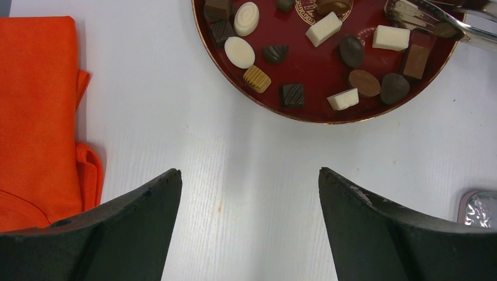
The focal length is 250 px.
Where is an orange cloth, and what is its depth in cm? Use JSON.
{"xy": [50, 166], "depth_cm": 27.4}
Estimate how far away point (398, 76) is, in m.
0.274
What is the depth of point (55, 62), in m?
0.279
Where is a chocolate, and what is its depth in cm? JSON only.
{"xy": [275, 52], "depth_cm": 27.6}
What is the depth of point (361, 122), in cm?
29.3
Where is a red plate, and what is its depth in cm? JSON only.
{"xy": [313, 67], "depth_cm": 29.3}
